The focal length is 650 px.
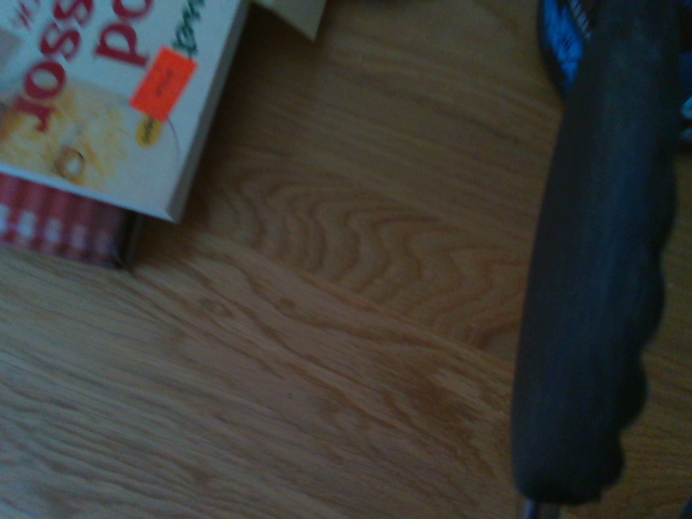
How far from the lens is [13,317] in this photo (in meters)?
0.307

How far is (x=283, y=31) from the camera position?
331 mm

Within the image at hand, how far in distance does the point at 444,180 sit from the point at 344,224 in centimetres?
5.3

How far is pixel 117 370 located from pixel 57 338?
3.1 cm

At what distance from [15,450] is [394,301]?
0.184 meters

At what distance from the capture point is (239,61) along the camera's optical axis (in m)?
0.327

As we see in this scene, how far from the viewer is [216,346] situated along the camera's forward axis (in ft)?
0.998

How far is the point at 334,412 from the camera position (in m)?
0.299

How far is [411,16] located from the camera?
0.330 m

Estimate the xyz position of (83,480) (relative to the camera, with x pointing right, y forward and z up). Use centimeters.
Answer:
(-11.8, 29.7, -10.2)

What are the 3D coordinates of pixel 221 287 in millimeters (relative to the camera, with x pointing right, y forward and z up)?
(-59, 308, -16)

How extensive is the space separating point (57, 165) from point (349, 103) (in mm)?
136

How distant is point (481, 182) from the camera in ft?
1.033

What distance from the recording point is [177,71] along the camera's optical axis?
28.7cm

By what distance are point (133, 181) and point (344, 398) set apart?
133mm

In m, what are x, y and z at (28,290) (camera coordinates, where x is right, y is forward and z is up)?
(-0.149, 0.309, -0.017)

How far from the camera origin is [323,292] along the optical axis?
30.7 cm

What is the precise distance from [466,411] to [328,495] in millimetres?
72
